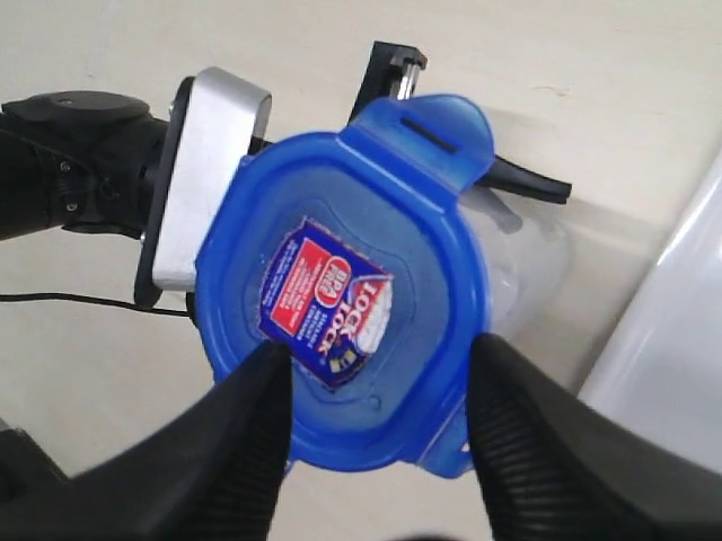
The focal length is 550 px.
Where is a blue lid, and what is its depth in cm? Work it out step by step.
Position in the image: (340, 253)
Endpoints: (337, 469), (347, 127)
Size in the image = sqrt((347 - 337)^2 + (469 - 127)^2) = 342 px
Real size: about 9.0 cm
Distance from the camera = focal length * real size / size in the image = 550 * 9.0 / 342 = 14.5 cm
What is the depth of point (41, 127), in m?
0.252
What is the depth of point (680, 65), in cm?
26.5
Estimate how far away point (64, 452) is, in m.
0.484
